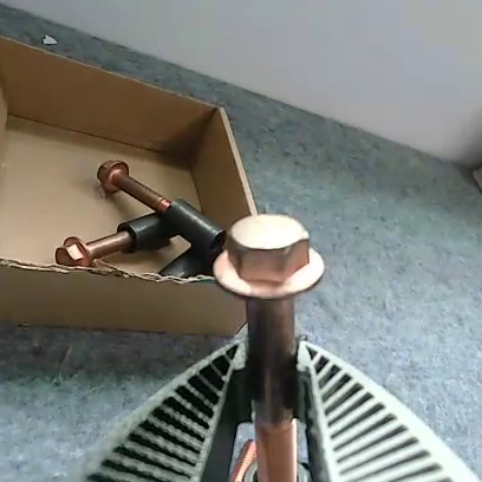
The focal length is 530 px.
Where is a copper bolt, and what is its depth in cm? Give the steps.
Position in the image: (114, 173)
Opposite edges: (102, 166), (155, 211)
Apparent span = √((155 − 102)² + (211 − 166)²) = 70 px
Actual span ≈ 4.2 cm
Depth = focal length × actual span ÷ apparent span = 530 × 4.2 ÷ 70 = 31.8 cm
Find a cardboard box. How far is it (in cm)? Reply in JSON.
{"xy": [37, 118], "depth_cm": 32.8}
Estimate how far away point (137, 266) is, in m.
0.302
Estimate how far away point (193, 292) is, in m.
0.258
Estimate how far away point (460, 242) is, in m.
0.534
